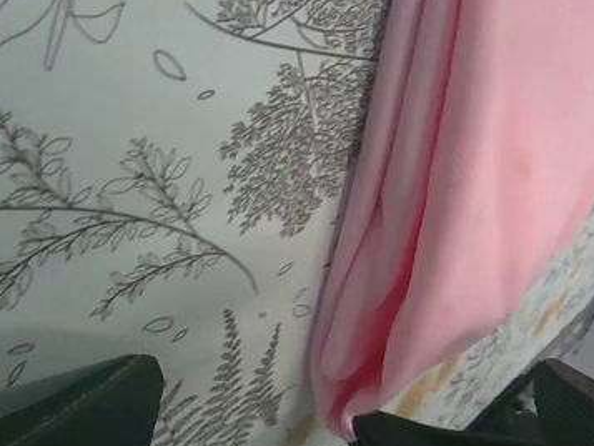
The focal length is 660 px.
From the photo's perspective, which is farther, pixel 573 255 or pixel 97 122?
pixel 573 255

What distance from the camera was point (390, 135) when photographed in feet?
0.565

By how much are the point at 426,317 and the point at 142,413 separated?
93 millimetres

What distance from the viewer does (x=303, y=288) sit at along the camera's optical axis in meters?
0.194

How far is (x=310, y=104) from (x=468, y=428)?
1.465ft

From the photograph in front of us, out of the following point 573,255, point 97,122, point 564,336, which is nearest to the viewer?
point 97,122

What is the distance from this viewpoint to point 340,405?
0.216m

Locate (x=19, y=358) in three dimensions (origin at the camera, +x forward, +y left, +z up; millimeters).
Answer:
(123, 51, -25)

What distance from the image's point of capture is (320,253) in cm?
19.1

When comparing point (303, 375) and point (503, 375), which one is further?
point (503, 375)

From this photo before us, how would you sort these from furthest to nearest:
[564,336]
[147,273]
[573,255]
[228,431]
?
[564,336], [573,255], [228,431], [147,273]

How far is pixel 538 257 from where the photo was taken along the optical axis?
0.277m

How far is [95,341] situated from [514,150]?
0.143m

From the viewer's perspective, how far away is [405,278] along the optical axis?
190mm

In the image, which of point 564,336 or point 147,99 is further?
point 564,336

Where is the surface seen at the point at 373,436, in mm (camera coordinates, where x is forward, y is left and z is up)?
(213, -26, -72)

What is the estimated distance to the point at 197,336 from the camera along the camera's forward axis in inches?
6.41

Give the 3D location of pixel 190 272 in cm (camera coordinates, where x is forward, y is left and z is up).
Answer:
(15.0, 2.4, -1.1)

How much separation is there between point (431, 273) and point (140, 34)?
10.9cm

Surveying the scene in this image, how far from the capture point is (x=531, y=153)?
0.743 feet

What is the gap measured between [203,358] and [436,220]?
0.239ft

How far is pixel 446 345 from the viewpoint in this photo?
221 millimetres
